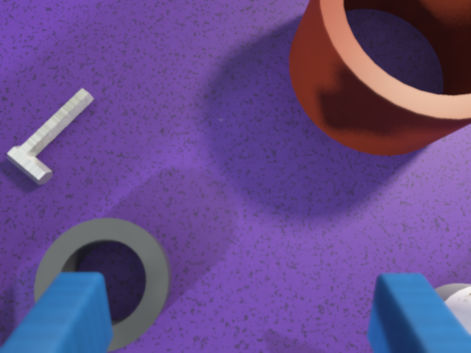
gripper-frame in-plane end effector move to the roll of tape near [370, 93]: 4.9 cm to the right and 4.1 cm up
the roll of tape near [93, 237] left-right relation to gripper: left
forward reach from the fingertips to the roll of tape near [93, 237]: 4.9 cm
